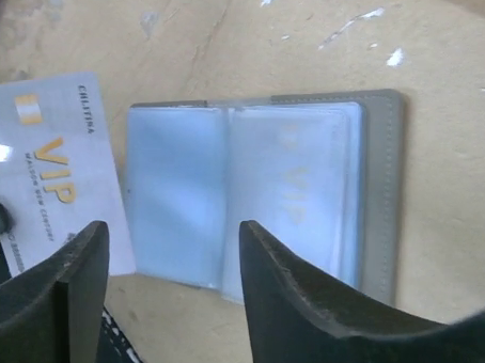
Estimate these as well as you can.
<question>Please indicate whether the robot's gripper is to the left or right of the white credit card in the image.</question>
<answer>right</answer>
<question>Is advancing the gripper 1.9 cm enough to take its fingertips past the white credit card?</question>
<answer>nope</answer>
